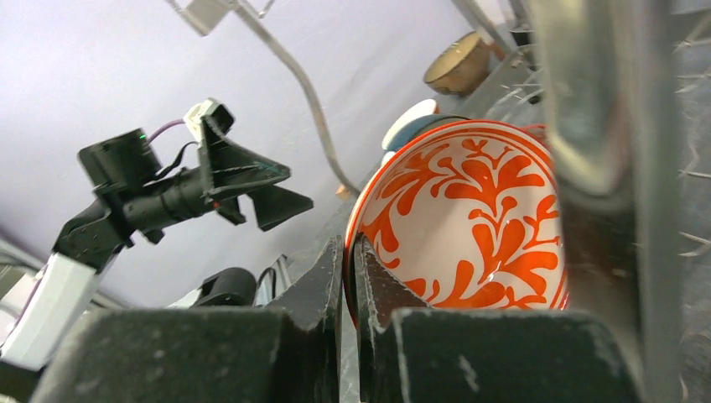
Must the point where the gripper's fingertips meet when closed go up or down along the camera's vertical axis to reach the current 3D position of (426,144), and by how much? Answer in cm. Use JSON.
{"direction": "up", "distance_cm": 4.1}

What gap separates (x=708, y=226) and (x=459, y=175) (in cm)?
19.8

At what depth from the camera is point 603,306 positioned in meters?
0.075

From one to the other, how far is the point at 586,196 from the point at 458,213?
10.9 centimetres

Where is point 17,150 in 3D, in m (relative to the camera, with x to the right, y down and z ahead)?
(-0.613, -0.095, 0.655)

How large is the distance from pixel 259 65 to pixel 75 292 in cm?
51.5

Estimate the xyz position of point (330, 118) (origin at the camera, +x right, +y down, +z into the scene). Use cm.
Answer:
(-5.1, -18.6, 80.6)

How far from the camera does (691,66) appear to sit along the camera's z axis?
13.14 inches

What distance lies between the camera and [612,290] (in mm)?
72

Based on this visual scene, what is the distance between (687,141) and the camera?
287mm

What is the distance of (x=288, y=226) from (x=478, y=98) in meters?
0.483

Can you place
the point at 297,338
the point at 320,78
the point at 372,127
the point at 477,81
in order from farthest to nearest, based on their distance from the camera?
the point at 372,127 → the point at 320,78 → the point at 477,81 → the point at 297,338

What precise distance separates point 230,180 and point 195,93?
429 millimetres

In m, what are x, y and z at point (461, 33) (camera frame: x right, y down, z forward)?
(0.254, -0.399, 0.849)

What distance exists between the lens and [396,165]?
147 millimetres

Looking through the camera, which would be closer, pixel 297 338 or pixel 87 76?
pixel 297 338

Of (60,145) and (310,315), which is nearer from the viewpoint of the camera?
(310,315)

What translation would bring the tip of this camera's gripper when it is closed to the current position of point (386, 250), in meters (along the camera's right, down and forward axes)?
(0.017, 0.005, 0.017)

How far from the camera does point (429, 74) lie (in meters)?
0.710

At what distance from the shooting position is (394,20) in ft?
2.618

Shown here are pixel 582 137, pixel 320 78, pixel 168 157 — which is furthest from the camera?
pixel 320 78

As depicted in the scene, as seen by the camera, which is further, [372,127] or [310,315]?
[372,127]

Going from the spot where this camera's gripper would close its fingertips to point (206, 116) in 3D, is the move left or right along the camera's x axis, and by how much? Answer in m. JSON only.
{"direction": "left", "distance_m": 0.162}

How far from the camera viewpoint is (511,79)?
1.904 feet

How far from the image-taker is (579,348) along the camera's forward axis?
0.105ft

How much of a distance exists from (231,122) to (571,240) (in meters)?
0.483

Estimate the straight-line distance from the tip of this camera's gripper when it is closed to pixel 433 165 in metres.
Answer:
0.053
